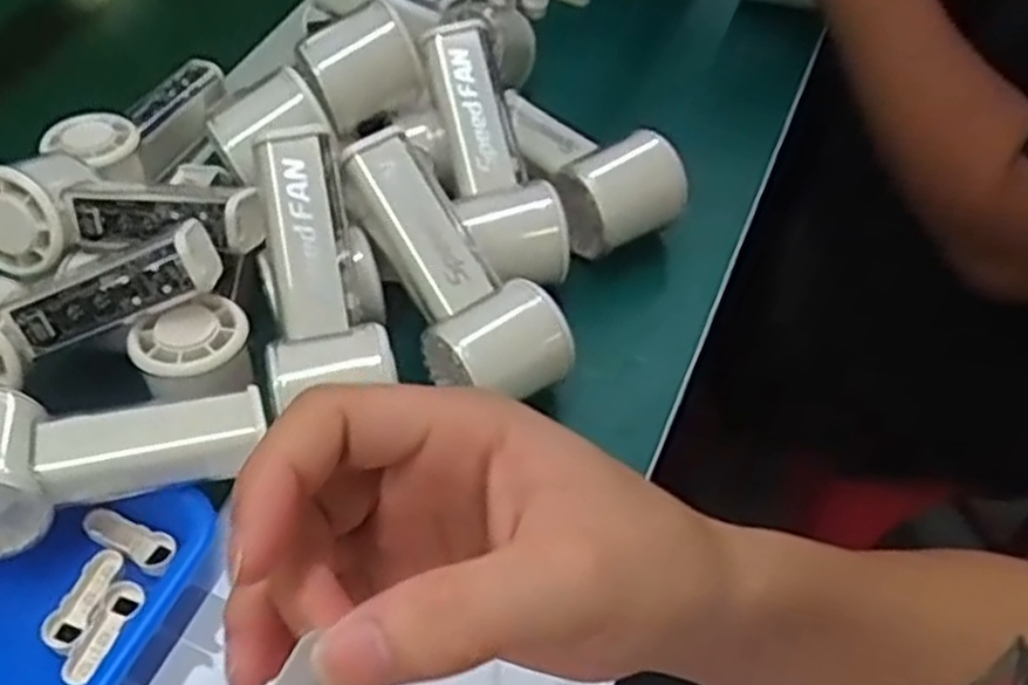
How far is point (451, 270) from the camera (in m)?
0.42
